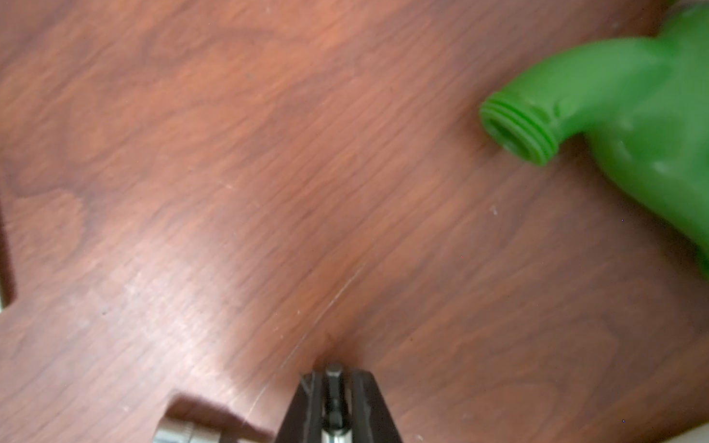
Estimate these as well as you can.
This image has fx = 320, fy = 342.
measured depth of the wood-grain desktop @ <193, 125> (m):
0.078
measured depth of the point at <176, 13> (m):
0.072
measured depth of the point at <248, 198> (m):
0.084
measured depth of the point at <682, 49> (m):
0.076
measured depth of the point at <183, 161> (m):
0.079
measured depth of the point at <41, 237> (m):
0.078
